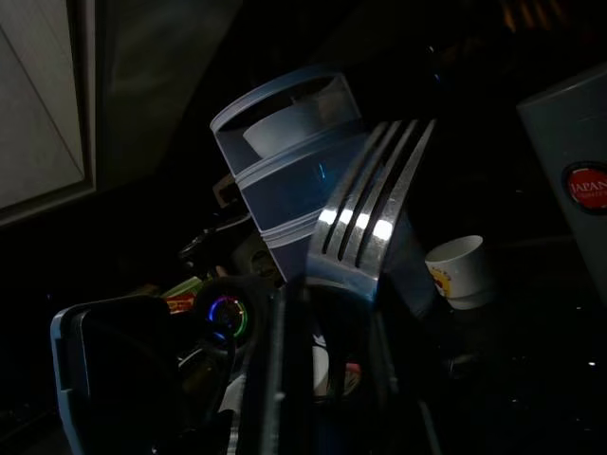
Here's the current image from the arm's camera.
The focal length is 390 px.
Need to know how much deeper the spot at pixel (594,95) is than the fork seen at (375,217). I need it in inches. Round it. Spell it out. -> Seven inches.
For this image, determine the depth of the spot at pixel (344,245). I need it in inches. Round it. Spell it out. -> Four inches.
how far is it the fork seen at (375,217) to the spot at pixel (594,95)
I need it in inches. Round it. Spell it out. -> Eleven inches.
